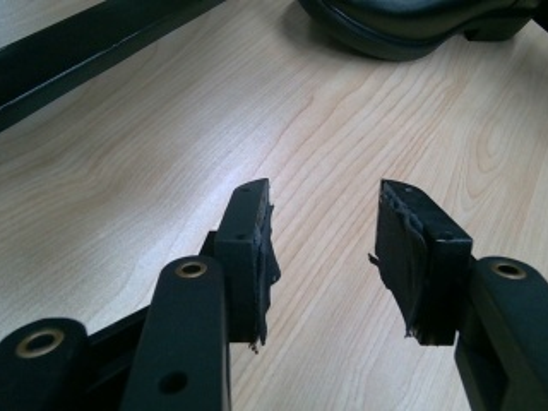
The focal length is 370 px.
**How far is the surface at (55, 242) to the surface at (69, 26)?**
roughly 11.8 centimetres

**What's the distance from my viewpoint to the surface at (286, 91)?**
roughly 24.5 centimetres

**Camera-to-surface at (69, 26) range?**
roughly 20.0 centimetres

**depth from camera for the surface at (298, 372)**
roughly 17.2 centimetres

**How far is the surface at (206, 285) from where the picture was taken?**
roughly 6.9 centimetres

